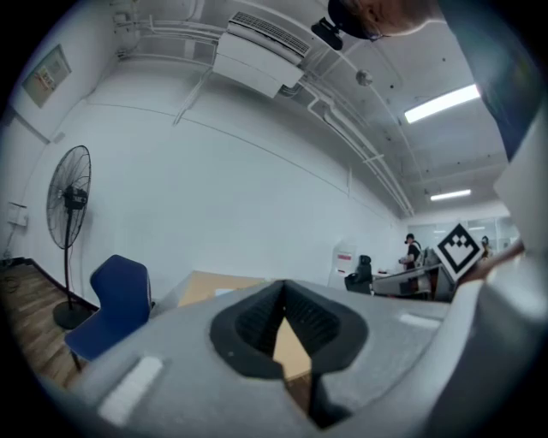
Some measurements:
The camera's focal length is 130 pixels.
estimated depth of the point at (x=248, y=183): 122 centimetres
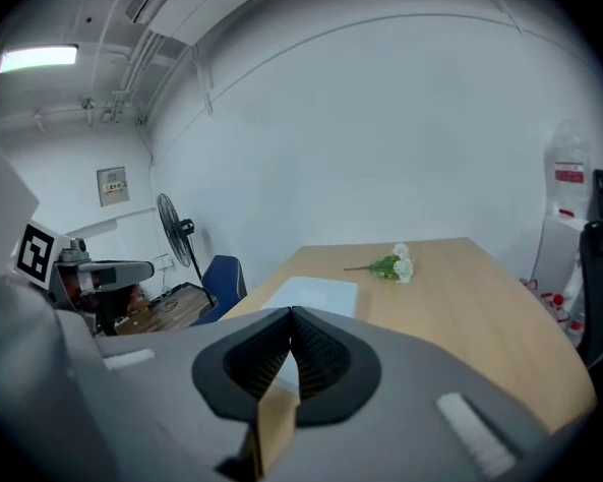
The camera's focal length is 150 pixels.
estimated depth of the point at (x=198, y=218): 146 centimetres
